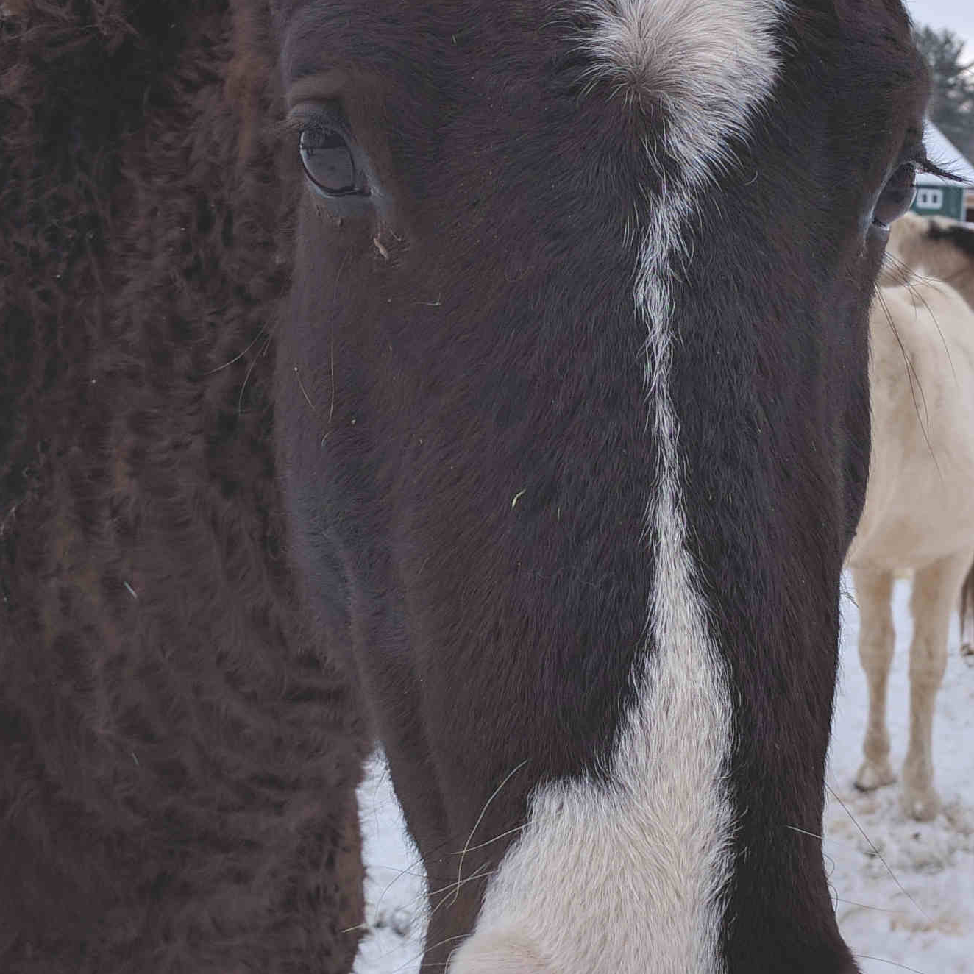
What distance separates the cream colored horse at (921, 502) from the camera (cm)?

354.3 centimeters

